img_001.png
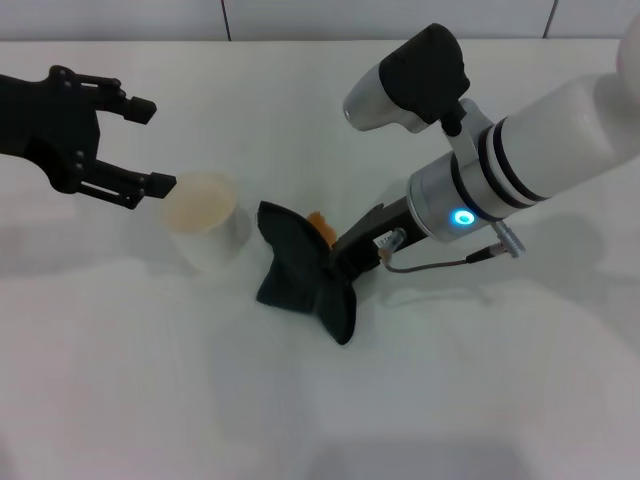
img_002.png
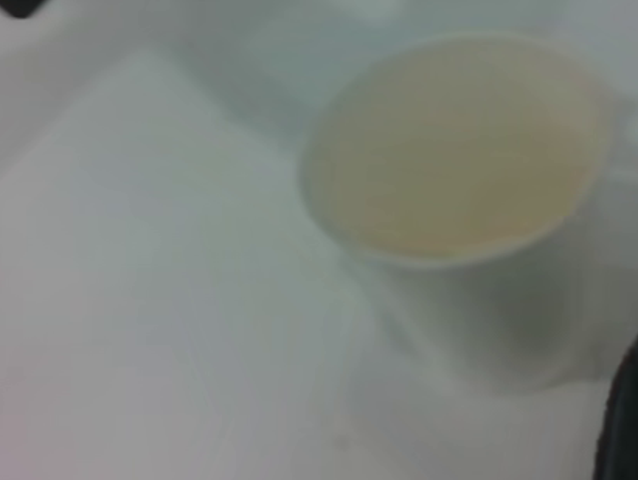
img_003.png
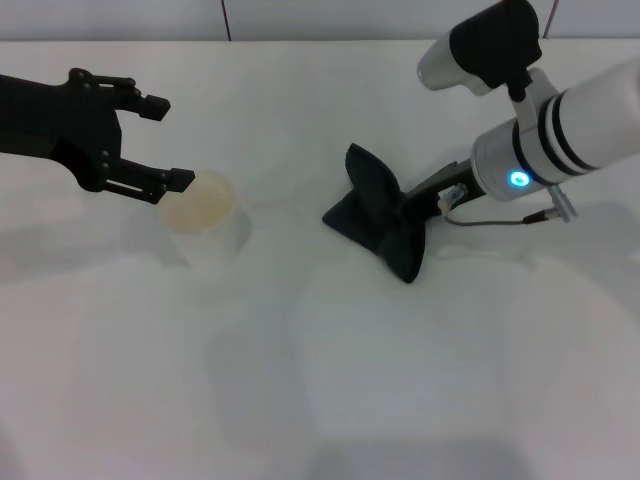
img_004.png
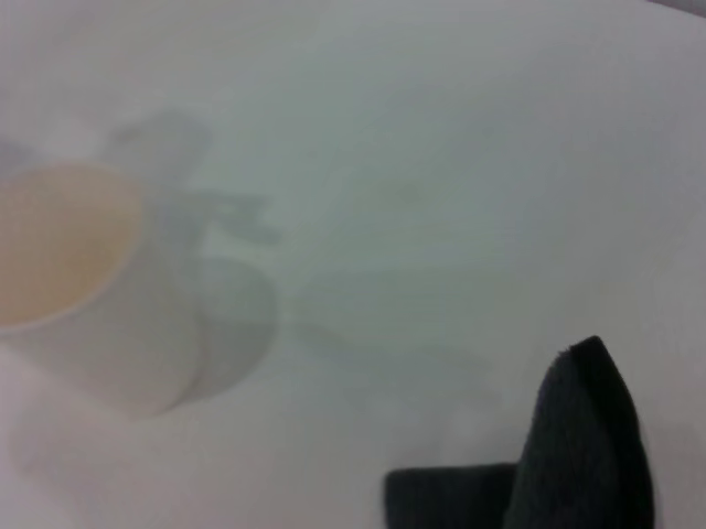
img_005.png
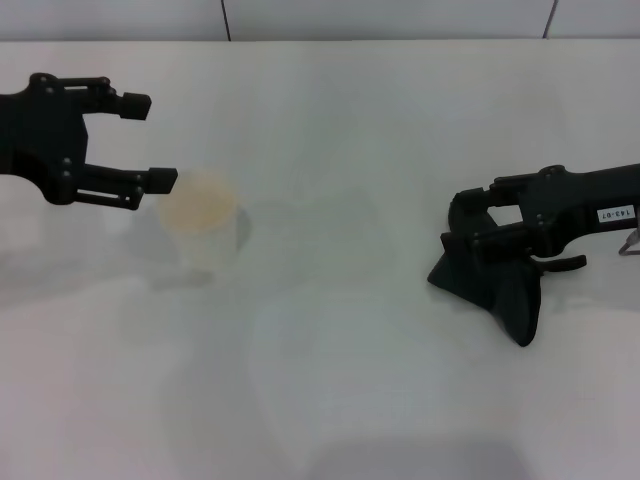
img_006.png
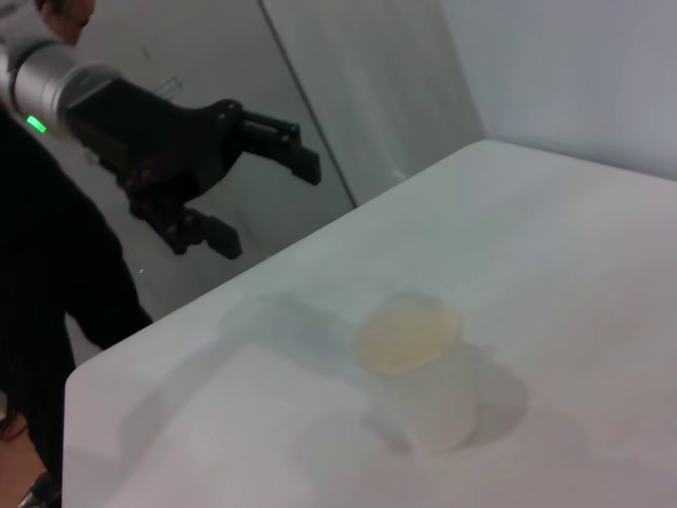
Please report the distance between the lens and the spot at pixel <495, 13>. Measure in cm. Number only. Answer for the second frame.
35.6
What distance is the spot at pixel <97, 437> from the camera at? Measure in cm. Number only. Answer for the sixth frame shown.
58.3
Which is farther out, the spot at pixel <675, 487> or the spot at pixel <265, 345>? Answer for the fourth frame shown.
spot at pixel <265, 345>
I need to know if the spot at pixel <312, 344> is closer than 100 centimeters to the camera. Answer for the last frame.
Yes
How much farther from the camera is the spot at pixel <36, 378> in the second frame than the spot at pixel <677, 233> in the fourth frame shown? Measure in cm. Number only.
5.5
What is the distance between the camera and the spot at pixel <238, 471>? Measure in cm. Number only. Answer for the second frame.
28.1
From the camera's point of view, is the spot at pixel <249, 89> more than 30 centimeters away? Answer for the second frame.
Yes
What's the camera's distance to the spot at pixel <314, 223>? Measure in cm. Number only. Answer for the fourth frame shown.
31.3
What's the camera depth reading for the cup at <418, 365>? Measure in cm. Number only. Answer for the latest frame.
37.2
